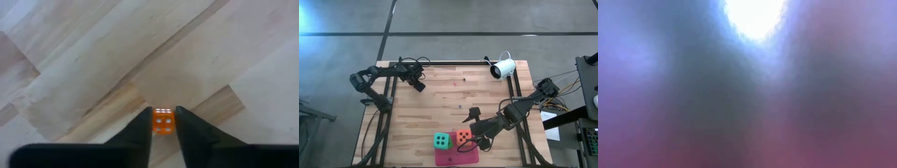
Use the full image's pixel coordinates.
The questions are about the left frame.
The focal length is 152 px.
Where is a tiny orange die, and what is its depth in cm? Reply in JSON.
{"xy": [163, 122], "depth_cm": 10.0}
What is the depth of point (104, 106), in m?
0.111
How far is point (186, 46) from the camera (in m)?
0.100
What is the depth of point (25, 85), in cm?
11.1
